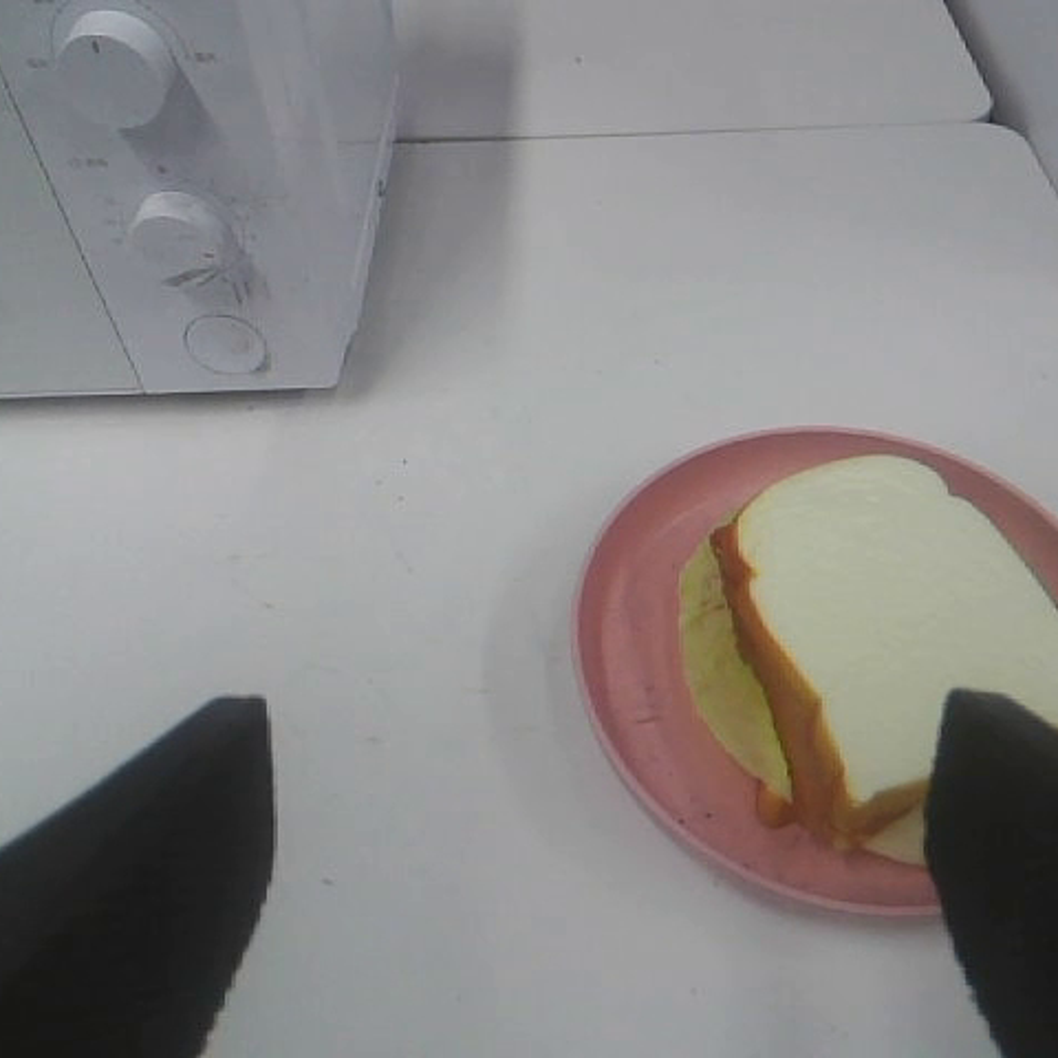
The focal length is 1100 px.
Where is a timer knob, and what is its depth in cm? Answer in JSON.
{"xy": [113, 60], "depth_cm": 38.8}
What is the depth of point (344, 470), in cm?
51.6
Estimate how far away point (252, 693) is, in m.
0.44
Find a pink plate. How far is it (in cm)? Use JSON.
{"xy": [662, 750], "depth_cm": 41.0}
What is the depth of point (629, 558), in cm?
45.9
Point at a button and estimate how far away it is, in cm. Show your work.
Position in the image: (221, 342)
Edge pixels: (186, 344), (265, 344)
Span in pixels = 265 - 186 = 79 px
Real span ~ 3.6 cm
Depth = focal length * real span / span in pixels = 1100 * 3.6 / 79 = 50.1 cm
